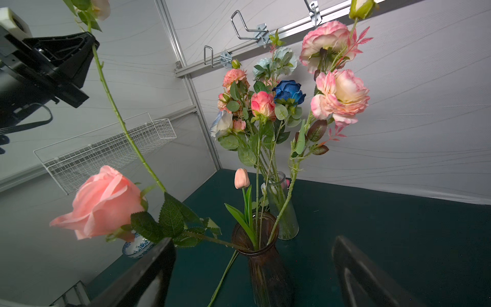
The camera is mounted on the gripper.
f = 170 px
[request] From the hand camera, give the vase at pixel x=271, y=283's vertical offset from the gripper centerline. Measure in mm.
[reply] down by 312
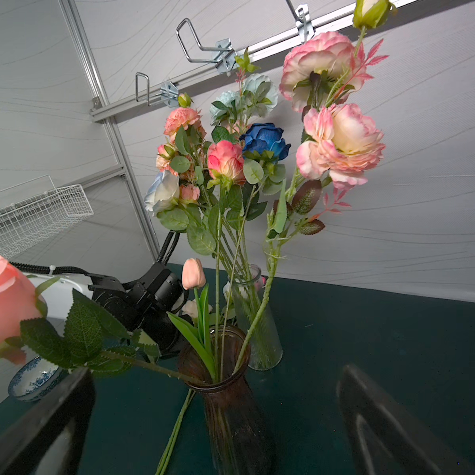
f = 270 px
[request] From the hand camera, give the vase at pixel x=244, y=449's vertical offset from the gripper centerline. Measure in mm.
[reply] down by 333
